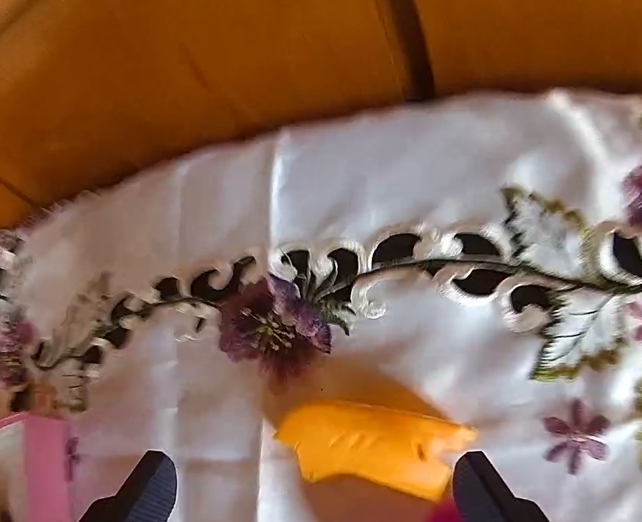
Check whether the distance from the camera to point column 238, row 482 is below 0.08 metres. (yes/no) No.
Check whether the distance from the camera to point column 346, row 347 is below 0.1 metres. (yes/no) No.
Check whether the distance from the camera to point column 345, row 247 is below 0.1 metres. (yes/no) No.
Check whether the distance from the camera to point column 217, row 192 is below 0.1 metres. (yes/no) No.
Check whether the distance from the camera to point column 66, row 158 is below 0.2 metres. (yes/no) No.
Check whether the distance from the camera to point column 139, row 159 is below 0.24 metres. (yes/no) No.
